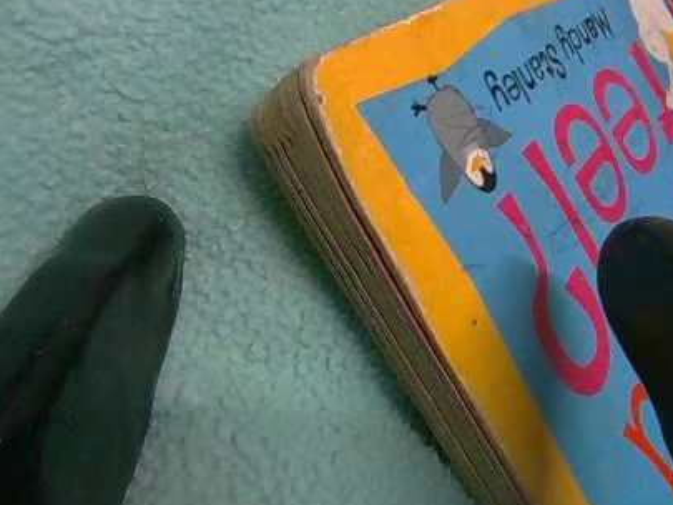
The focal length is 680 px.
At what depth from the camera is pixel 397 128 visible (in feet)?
0.323

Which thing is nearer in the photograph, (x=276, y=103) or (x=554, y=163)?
(x=276, y=103)

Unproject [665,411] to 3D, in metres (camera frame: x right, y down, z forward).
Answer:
(0.042, 0.020, 0.087)

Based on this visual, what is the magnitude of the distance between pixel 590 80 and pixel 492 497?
0.085 m

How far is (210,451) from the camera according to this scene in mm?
97

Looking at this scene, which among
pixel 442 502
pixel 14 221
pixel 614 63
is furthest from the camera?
pixel 614 63

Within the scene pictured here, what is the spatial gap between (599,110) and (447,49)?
45mm

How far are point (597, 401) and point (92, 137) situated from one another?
9.0 centimetres

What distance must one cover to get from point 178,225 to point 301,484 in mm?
43

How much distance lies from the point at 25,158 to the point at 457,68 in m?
0.068

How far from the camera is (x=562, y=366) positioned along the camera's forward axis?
0.110 m

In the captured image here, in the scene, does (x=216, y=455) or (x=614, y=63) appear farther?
(x=614, y=63)

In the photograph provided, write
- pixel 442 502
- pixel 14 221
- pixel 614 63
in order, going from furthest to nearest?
1. pixel 614 63
2. pixel 442 502
3. pixel 14 221

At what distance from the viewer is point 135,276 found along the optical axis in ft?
0.248

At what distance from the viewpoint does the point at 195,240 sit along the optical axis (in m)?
0.103

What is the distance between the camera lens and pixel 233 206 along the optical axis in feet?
0.349

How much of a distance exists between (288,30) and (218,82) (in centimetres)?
1.8

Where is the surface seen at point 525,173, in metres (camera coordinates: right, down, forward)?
(0.033, -0.014, 0.117)

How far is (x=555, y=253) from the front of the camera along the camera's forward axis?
4.61 inches

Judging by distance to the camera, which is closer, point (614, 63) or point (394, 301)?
point (394, 301)

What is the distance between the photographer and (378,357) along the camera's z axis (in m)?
0.113

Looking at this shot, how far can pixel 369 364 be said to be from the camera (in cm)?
11.2

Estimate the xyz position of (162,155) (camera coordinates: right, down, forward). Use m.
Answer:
(-0.026, -0.015, 0.102)
